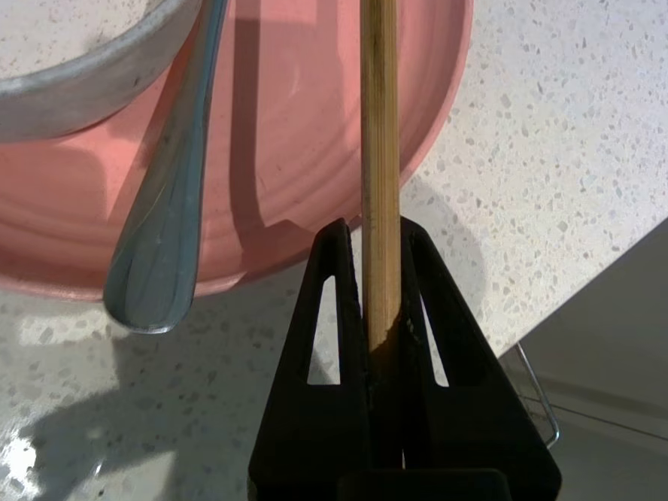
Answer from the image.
Let me know the depth of the pink plate at pixel column 308, row 134. Reply in plain English.
163 millimetres, roughly.
Compared with point column 119, row 346, is the counter at pixel column 594, row 134 farther from the camera? (yes/no)
Yes
I want to know how far point column 521, row 170 is from the camera. Reply in plain English.
Somewhere near 198 millimetres.
Is point column 223, row 407 nearer than 300 millimetres to the camera or not? (yes/no)
Yes
Is point column 90, row 451 further back in the scene than point column 499, row 334? (yes/no)
No
What's the depth of point column 152, row 144 in this frame? Reply in plain English.
Roughly 140 millimetres from the viewpoint.
